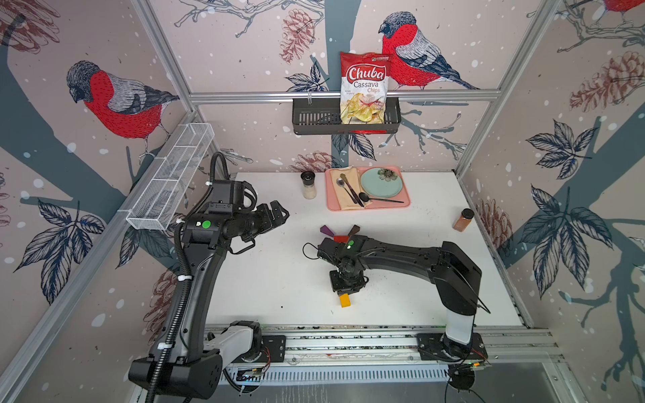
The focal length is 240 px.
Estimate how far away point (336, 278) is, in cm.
74.4
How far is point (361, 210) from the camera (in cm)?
107.5
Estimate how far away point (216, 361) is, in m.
0.43
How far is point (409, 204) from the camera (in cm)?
109.7
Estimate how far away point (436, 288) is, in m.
0.48
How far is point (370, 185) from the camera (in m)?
1.15
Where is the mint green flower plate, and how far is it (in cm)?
(375, 182), 117.4 cm
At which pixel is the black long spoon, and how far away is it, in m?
(363, 196), 1.108 m
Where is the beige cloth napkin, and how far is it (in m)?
(345, 201), 1.106 m
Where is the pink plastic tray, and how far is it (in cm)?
(355, 188), 115.3 cm
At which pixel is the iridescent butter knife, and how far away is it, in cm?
(359, 202), 110.4 cm
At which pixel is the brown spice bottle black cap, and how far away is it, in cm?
(461, 224), 97.6 cm
